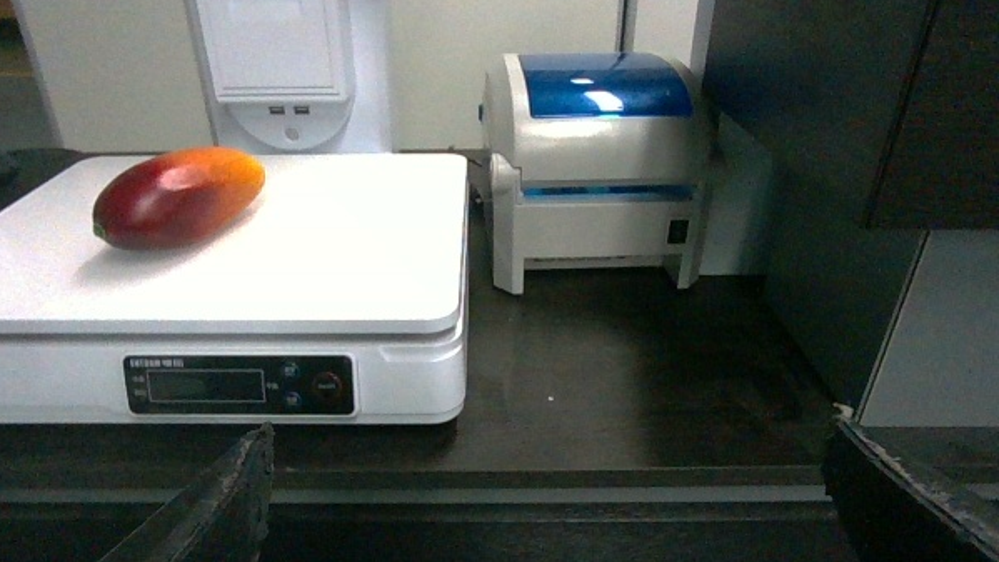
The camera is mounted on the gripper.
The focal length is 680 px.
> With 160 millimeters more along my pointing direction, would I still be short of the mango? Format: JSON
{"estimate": true}
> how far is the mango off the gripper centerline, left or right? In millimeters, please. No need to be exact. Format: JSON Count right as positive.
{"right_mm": -198}
